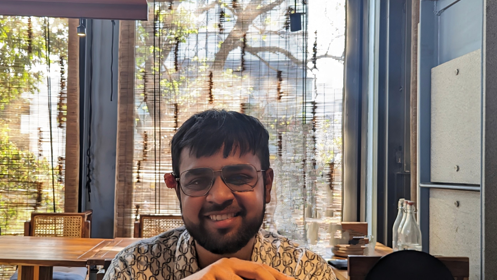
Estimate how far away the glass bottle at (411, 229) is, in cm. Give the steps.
Edges: (410, 201), (410, 249)
Actual size: about 20.6 cm
Size in pixels = 249 - 201 = 48 px
Focal length: about 510 px
Distance from the camera = focal length * actual size / size in pixels = 510 * 20.6 / 48 = 218.9 cm
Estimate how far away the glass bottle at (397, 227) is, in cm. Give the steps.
Edges: (401, 198), (393, 250)
Actual size: about 24.8 cm
Size in pixels = sqrt((401 - 393)^2 + (250 - 198)^2) = 53 px
Distance from the camera = focal length * actual size / size in pixels = 510 * 24.8 / 53 = 238.6 cm
